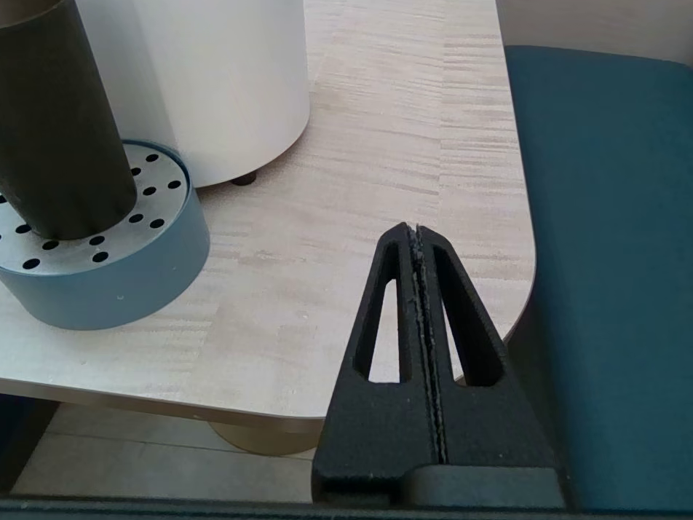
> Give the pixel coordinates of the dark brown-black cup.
x=18, y=115
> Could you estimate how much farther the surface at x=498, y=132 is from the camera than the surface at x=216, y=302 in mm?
approx. 109 mm
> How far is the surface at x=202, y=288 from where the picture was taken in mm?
approx. 293 mm
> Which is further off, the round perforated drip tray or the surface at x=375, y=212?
the surface at x=375, y=212
